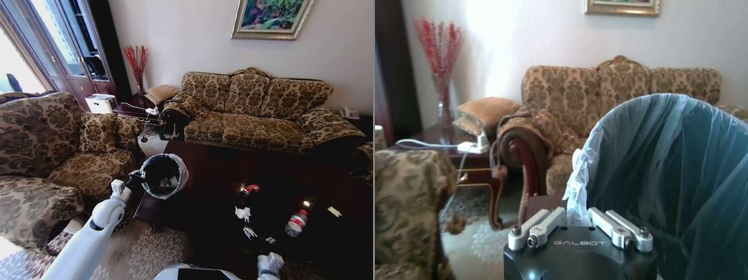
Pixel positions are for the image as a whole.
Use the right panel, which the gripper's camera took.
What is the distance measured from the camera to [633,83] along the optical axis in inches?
74.20

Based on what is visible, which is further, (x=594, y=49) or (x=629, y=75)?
(x=594, y=49)

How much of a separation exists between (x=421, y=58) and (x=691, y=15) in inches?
114.13

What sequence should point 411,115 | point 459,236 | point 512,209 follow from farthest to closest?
point 411,115 → point 512,209 → point 459,236

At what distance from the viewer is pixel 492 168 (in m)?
1.318

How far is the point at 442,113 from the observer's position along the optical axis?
182.8cm

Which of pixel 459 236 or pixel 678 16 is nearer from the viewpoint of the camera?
pixel 459 236

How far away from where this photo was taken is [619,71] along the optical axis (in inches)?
74.05

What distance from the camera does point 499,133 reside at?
1269 millimetres

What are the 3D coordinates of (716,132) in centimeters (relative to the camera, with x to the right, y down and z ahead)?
(17.8, -0.7, 21.8)

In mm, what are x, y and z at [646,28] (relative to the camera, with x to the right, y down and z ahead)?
(914, -930, 2071)

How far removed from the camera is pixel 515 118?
1.402 meters

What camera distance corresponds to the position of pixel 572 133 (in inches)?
62.57

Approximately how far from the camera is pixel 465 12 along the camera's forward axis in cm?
187.8

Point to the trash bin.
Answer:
(665, 176)

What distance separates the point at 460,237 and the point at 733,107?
254.6 centimetres

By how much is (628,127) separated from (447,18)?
7.346ft

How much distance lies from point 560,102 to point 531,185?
2.393ft
